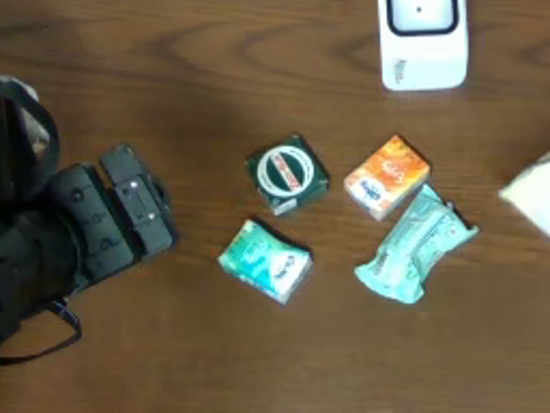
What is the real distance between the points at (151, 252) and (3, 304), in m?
0.153
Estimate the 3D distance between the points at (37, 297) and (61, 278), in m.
0.024
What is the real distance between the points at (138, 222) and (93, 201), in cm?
3.2
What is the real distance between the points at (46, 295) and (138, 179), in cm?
9.0
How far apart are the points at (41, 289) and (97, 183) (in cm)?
7.5
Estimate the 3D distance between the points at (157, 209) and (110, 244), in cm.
3.5
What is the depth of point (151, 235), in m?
0.594
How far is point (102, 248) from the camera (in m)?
0.579
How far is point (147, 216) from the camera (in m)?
0.591
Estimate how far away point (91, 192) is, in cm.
57.0
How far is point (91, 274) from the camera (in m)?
0.584
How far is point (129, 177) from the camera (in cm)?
59.2
